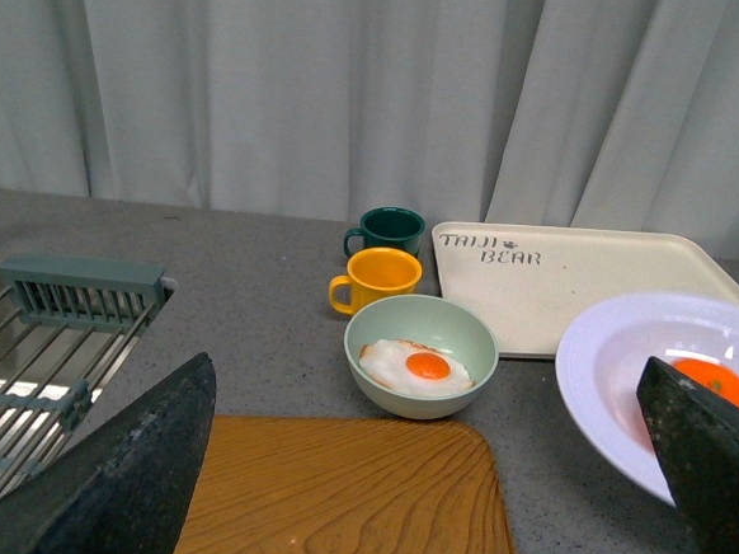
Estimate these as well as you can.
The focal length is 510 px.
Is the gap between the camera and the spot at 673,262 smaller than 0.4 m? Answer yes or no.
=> No.
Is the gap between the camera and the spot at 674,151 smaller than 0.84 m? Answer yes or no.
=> Yes.
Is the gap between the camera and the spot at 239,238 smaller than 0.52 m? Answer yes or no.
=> No.
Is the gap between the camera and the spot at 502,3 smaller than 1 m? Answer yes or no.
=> Yes.
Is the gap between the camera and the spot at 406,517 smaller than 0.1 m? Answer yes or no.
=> No.
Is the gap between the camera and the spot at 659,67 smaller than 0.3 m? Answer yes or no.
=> No.
